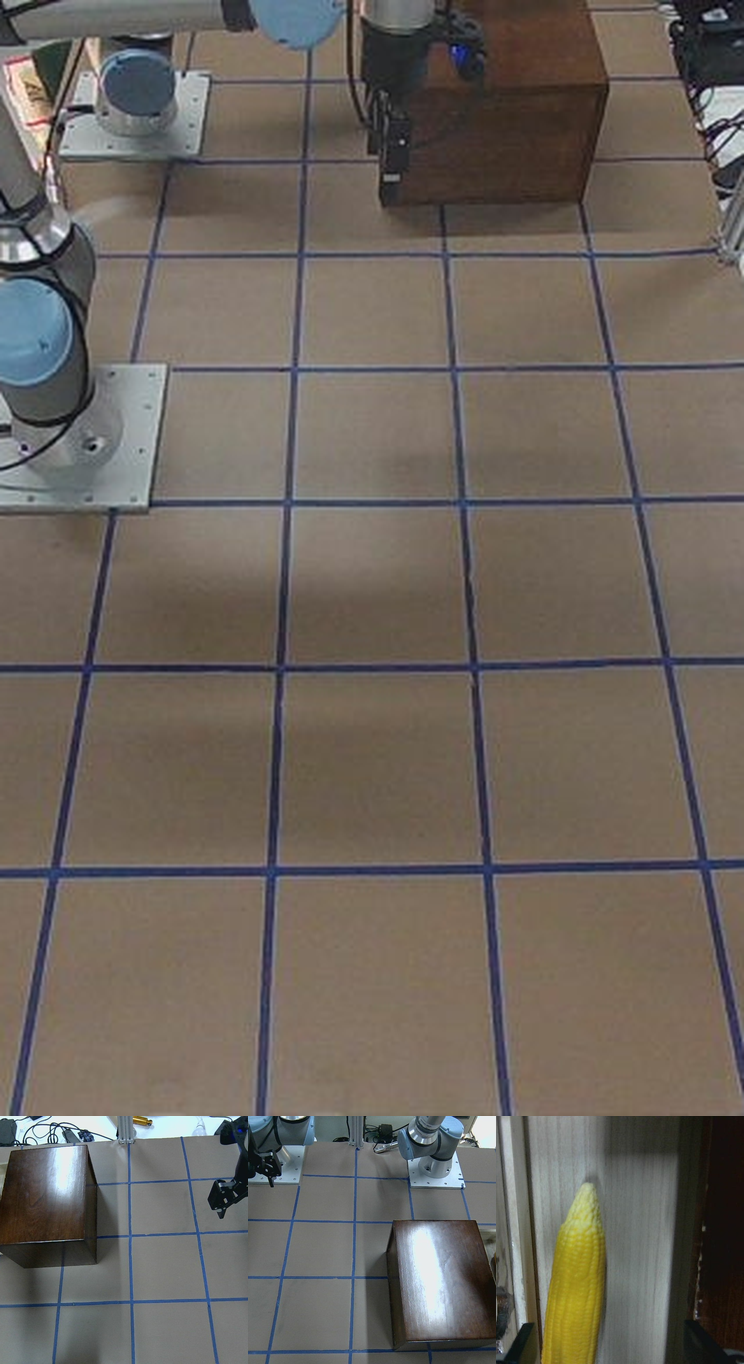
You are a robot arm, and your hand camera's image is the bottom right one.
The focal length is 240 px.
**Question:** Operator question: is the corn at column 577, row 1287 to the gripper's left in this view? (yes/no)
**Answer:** yes

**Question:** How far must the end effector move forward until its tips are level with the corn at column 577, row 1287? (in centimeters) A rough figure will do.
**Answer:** around 3 centimeters

